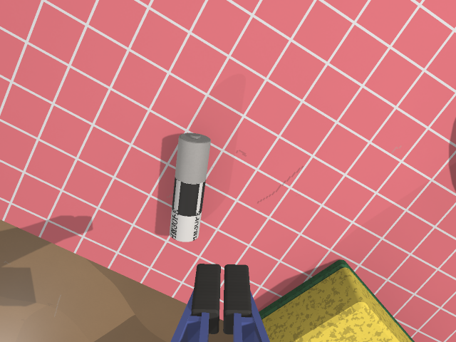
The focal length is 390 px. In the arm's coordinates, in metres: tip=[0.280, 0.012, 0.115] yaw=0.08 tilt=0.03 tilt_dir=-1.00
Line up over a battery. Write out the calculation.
Battery: pixel (189, 186)
Going straight down, the gripper lands at: (222, 171)
Gap right in the picture ≈ -0.015 m
Gap up in the picture ≈ -0.002 m
Picture right, in the arm's axes = (cos(yaw), sin(yaw)) = (cos(0.08), sin(0.08)) = (0.997, 0.080)
Picture up, in the arm's axes = (-sin(yaw), cos(yaw)) = (-0.080, 0.997)
Move = gap right × picture right + gap up × picture up = -0.015 × (0.997, 0.080) + (-0.002) × (-0.080, 0.997) = (-0.015, -0.003) m
Goal = tip + move = (0.280, 0.012) + (-0.015, -0.003) = (0.265, 0.009) m
Distance to move = √((-0.015)² + (-0.003)²) = 0.015 m
Lined up to begin with (within 0.02 m)? 0.015 < 0.02, so yes
